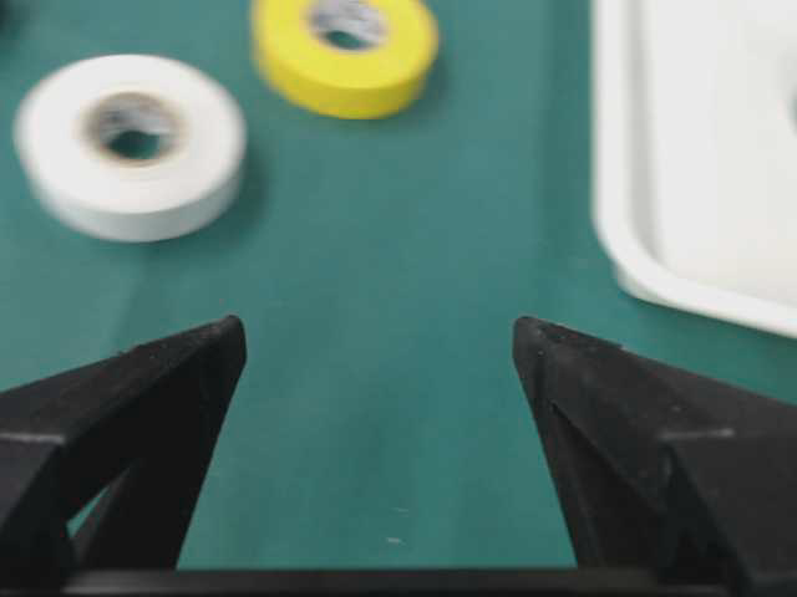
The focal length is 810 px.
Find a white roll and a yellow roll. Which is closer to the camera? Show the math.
White roll: pixel (112, 195), depth ≈ 28.3 cm
Yellow roll: pixel (375, 80), depth ≈ 33.6 cm
Comparison: 28.3 < 33.6
Answer: white roll
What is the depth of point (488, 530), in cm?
26.9
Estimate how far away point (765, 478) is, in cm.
8.0
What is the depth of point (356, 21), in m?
0.366
